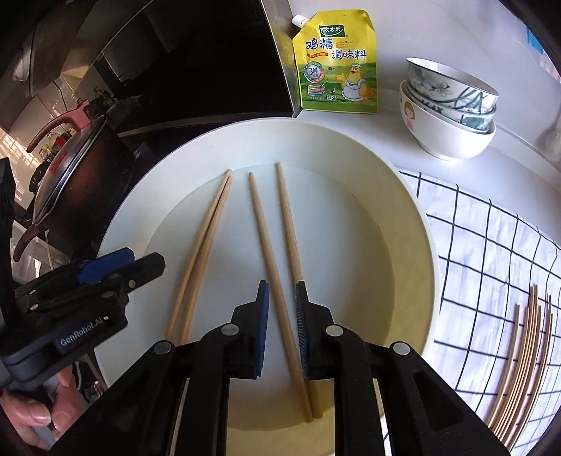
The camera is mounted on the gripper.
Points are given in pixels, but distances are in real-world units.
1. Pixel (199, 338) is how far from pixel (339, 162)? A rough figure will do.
198 mm
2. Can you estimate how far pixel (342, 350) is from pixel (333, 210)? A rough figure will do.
144 mm
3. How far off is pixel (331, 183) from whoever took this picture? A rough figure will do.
205 mm
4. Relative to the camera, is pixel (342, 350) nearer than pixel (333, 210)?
Yes
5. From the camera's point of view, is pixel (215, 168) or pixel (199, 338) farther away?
Pixel (215, 168)
